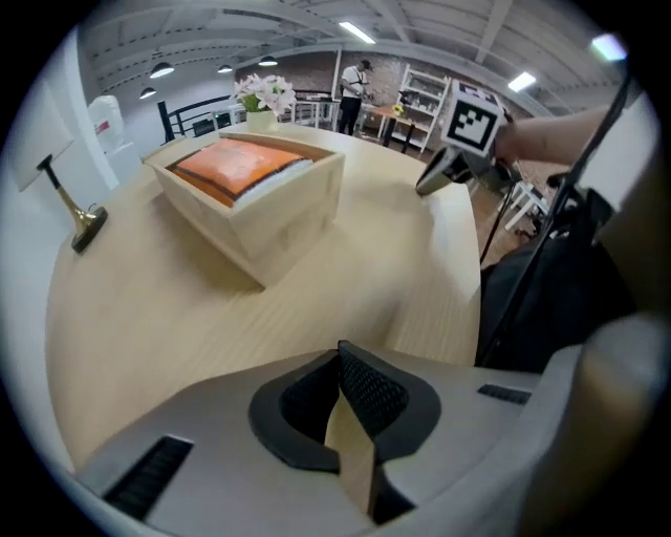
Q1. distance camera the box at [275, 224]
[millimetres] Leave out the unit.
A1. 100

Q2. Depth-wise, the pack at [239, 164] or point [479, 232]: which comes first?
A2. pack at [239, 164]

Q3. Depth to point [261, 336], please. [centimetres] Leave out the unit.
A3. 11.2

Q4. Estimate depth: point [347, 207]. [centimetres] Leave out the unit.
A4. 21.7

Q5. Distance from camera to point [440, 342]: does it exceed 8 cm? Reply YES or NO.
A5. YES

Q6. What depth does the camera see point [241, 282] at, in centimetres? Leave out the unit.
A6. 13.4

